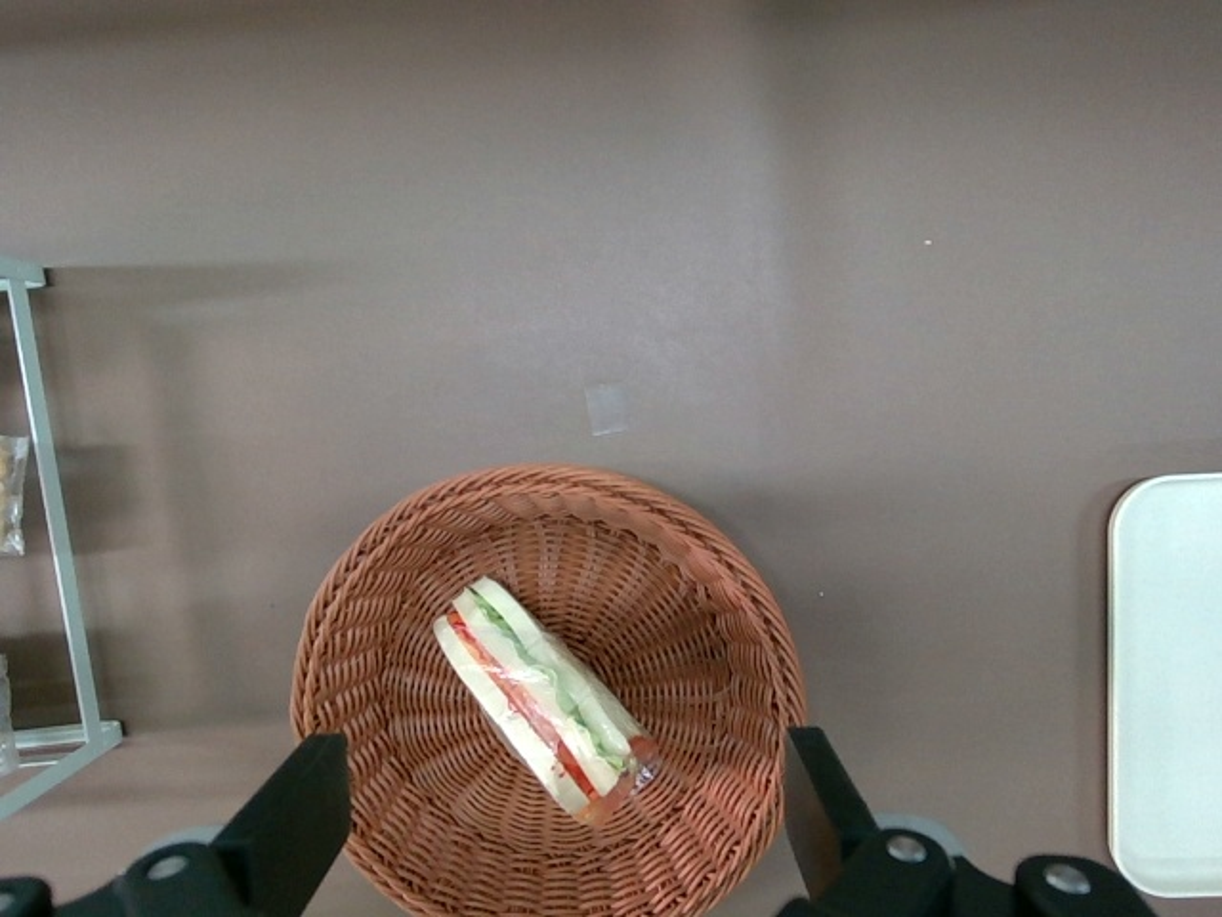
The sandwich has a width of 0.05 metres.
Of the two, the snack rack and the sandwich, the one nearest the camera is the sandwich.
The distance from the camera to the cream tray comes out to 0.46 metres.
The round reddish-brown basket appears at a camera distance of 0.43 metres.
